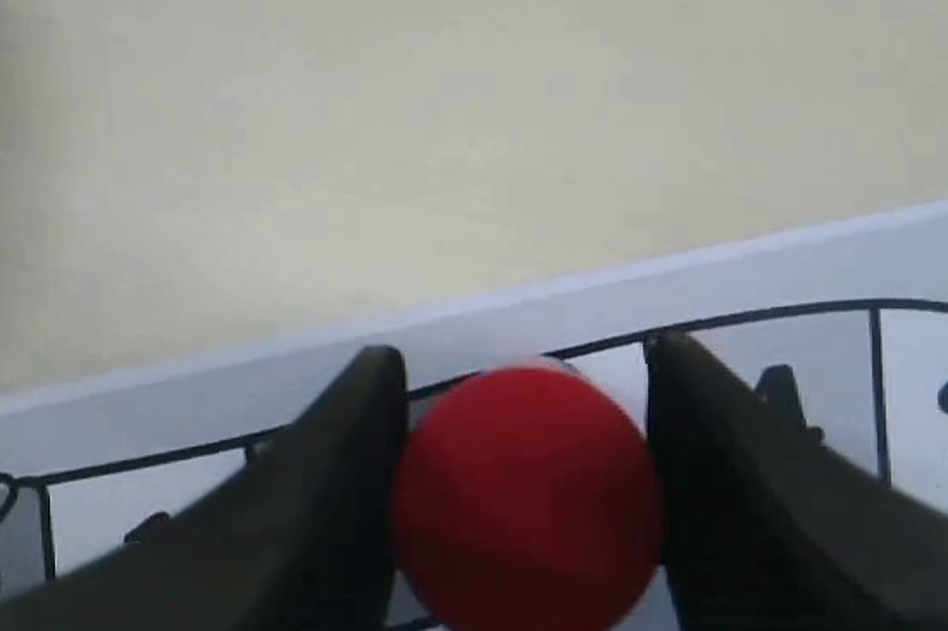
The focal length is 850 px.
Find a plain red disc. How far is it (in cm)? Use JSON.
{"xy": [526, 519], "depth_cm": 9.9}
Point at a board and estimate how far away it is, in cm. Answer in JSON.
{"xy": [886, 330], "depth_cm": 18.9}
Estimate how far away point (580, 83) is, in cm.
20.7
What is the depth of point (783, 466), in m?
0.080
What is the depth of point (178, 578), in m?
0.063
